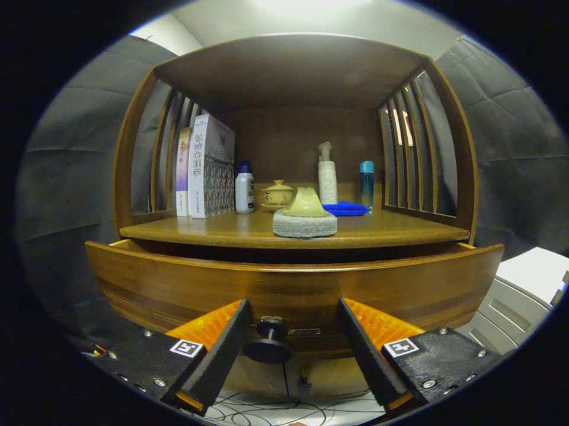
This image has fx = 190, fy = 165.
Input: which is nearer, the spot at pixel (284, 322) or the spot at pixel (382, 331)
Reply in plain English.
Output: Depth-wise, of the spot at pixel (284, 322) and the spot at pixel (382, 331), the nearer is the spot at pixel (382, 331).
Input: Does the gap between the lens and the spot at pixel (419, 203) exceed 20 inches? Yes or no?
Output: no
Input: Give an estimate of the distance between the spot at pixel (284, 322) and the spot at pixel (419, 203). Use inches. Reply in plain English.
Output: The distance separating the spot at pixel (284, 322) and the spot at pixel (419, 203) is roughly 13.9 inches.
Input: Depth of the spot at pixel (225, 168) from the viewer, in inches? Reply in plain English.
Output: The depth at the spot at pixel (225, 168) is 17.5 inches.
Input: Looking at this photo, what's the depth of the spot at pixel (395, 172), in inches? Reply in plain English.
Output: Seen from the camera, the spot at pixel (395, 172) lies at a depth of 16.5 inches.
